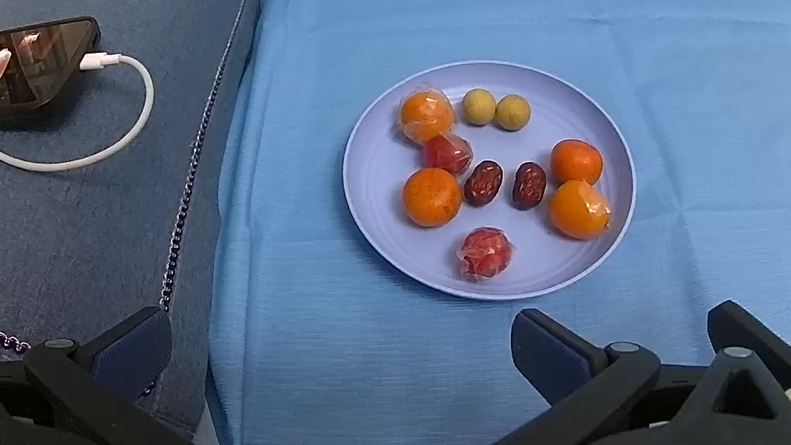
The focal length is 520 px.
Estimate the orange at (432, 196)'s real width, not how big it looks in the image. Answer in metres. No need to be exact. 0.04 m
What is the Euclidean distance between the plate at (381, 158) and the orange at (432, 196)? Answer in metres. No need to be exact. 0.06 m
